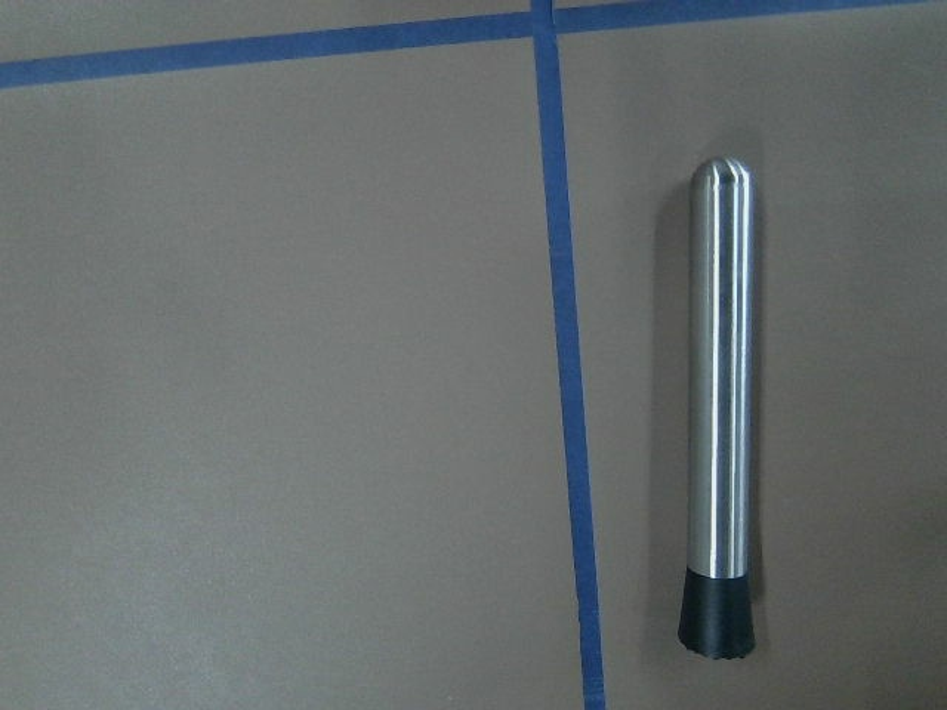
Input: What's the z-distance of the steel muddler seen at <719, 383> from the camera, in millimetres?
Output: I'd say 283 millimetres.
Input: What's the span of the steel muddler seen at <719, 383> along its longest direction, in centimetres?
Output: It comes to about 21.0 centimetres.
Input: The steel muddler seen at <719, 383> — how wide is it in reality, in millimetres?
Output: It measures about 24 millimetres.
